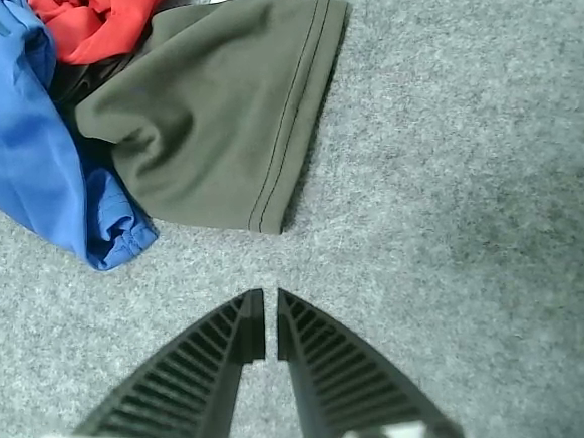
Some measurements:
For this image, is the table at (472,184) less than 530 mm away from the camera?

yes

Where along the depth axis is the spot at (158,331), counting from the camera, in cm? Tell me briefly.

From the lens, the spot at (158,331) is about 27.9 cm away.

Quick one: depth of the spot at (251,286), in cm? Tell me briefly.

Along the camera's viewing axis, the spot at (251,286) is 26.5 cm out.

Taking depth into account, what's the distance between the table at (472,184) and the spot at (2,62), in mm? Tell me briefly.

The straight-line distance between the table at (472,184) and the spot at (2,62) is 260 mm.

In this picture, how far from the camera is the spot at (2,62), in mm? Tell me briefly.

The distance from the camera to the spot at (2,62) is 246 mm.

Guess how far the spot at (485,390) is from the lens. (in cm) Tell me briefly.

From where the picture was taken, the spot at (485,390) is about 22.0 cm away.

